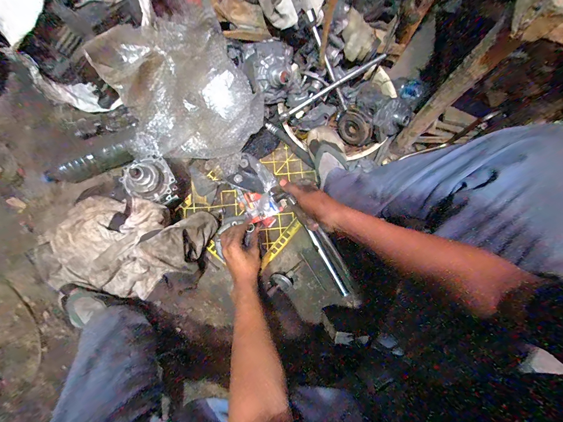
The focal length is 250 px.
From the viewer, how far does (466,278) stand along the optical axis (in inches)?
13.21

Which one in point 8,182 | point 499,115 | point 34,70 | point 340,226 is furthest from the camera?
point 8,182

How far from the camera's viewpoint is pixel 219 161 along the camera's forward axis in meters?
0.743

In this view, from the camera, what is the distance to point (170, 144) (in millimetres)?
722

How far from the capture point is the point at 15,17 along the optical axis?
55.6 centimetres

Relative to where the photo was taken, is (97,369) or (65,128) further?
(65,128)

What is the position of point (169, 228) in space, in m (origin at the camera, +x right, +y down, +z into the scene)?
(-0.263, 0.042, 0.577)

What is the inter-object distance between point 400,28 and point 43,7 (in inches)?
35.67

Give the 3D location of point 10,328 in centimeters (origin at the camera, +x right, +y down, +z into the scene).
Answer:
(-73.7, 31.8, 66.7)

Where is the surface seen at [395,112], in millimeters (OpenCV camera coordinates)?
(307, -267, 664)

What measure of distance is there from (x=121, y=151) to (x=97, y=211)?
0.576 feet

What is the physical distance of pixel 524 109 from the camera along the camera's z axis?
50.7 centimetres

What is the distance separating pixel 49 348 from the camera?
2.201 feet

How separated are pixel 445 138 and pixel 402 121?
0.125 metres

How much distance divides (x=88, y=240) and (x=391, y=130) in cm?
86.9

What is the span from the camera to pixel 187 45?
24.65 inches

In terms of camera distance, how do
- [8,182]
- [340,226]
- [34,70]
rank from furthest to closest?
[8,182] > [34,70] > [340,226]

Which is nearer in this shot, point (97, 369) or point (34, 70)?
point (97, 369)

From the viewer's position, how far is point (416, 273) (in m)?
0.377

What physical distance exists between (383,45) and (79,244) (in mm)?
1062

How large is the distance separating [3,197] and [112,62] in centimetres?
52.6

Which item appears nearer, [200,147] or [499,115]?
[499,115]

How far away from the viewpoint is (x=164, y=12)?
2.303 feet
